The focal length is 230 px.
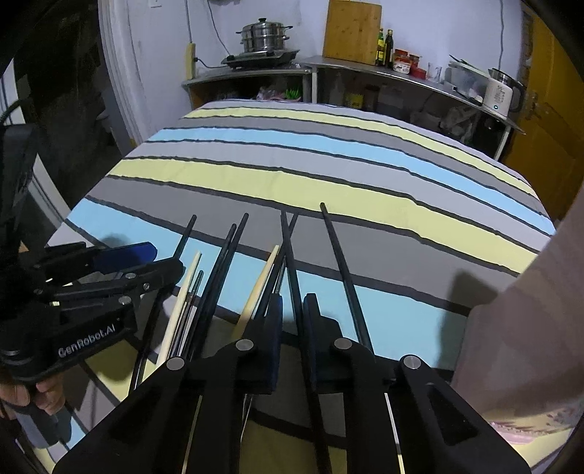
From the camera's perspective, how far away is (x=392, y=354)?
0.115 meters

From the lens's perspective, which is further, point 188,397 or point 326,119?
point 326,119

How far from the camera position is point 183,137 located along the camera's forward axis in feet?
1.029

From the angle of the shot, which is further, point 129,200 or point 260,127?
point 260,127

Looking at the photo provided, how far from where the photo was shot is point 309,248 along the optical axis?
16.6 cm

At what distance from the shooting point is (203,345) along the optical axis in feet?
0.408

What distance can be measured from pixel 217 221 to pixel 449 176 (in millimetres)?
282

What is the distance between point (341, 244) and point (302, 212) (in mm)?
45

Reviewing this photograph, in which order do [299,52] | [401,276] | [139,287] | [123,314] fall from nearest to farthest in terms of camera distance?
[123,314], [139,287], [401,276], [299,52]

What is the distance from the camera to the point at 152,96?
2.663 ft

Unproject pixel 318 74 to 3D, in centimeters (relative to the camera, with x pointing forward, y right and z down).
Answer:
(83.0, 13.2, -79.6)

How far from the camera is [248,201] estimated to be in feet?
0.665

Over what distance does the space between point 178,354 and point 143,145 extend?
0.376m

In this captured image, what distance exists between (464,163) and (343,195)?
24.4 cm

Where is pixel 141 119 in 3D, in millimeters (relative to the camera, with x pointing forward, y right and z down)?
(855, -780, -660)

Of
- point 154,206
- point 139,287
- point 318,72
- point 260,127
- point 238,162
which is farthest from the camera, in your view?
point 318,72

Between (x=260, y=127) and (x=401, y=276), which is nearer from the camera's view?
(x=401, y=276)

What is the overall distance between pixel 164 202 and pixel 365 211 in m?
0.202

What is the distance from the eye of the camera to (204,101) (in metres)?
1.116

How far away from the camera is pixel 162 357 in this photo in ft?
0.386

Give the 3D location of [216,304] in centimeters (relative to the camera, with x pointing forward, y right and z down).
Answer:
(14.2, -4.9, 4.0)

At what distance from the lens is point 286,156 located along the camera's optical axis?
24.8cm

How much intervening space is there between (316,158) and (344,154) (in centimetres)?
3.6
